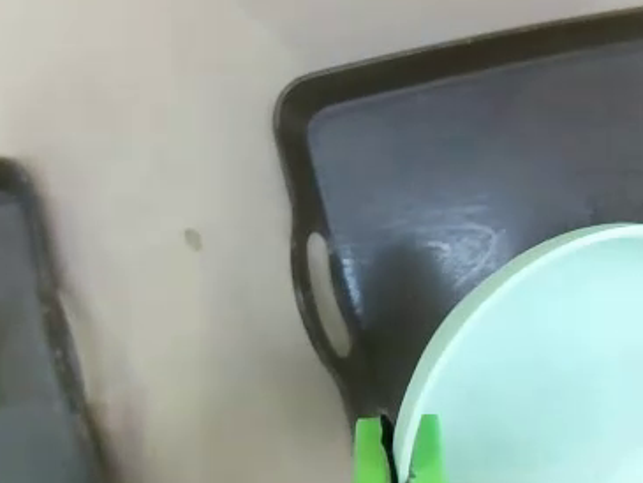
Depth comparison between point (388, 43) and point (522, 476): which is farther? -> Point (388, 43)
Give me the range from the camera to point (529, 173). A rough figure will do. Say it as you would aloud. -> Forty-three centimetres
What distance separates point (418, 312) from the camera? A rough figure will do. Say it as you would aloud. -> Forty-three centimetres
What's the range from the camera to point (110, 222)? A rough figure will do. Say it as you would aloud. -> Forty-three centimetres
In this photo, does point (161, 57) lie less than 20 centimetres from the point the shot was taken from? Yes or no? -> No
At what distance from the camera does point (166, 208) appear? A rough figure will do. Say it as you would aloud. -> Forty-three centimetres
